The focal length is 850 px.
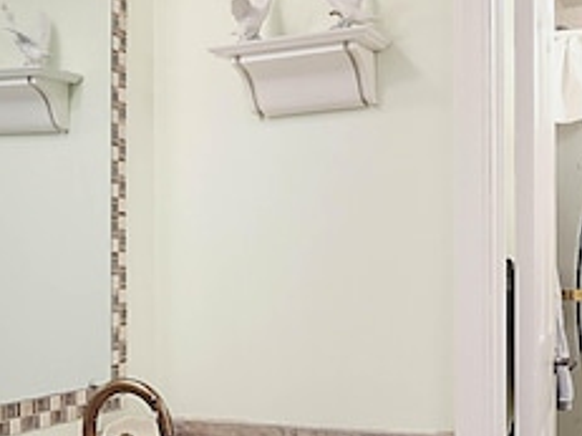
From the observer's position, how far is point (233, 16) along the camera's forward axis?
70.9 inches

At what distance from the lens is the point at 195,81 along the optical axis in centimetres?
185

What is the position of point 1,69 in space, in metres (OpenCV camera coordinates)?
(-0.49, -0.25, 1.52)

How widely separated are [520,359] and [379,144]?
53 cm

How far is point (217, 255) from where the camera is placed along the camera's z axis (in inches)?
71.6

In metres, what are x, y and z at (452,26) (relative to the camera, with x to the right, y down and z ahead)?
(0.31, -0.36, 1.62)

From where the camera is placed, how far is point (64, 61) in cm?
165

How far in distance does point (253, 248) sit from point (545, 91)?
0.78 metres

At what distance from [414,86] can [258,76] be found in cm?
31

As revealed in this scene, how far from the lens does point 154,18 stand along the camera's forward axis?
188 centimetres

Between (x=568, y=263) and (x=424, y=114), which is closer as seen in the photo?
(x=424, y=114)

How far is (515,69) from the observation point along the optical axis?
1.73 metres

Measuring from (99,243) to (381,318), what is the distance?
22.5 inches

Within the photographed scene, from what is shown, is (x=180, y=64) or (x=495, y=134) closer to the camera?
(x=495, y=134)

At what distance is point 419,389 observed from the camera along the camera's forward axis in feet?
5.29

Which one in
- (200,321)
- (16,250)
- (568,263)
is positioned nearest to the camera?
(16,250)

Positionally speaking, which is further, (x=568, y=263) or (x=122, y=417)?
(x=568, y=263)

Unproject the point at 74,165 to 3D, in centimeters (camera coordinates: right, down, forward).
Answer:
(-40, -10, 165)

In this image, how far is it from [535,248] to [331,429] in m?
0.57

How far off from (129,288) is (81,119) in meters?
0.35

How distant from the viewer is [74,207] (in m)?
1.65

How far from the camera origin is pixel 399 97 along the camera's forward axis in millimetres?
1664

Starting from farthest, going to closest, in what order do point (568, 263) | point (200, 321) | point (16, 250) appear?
point (568, 263)
point (200, 321)
point (16, 250)
